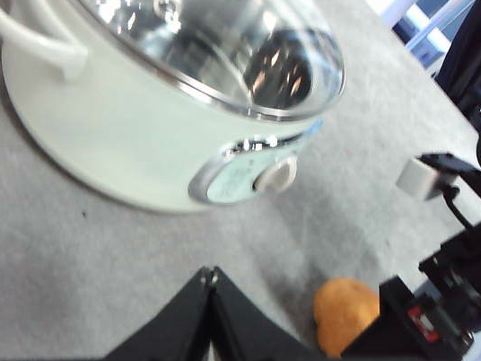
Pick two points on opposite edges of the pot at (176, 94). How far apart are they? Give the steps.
Actual span ≈ 24.0 cm
Edges: (10, 96), (337, 96)
Span in the image = 337 − 10 = 327 px
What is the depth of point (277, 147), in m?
0.274
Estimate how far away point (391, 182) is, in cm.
56.1
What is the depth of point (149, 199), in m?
0.301
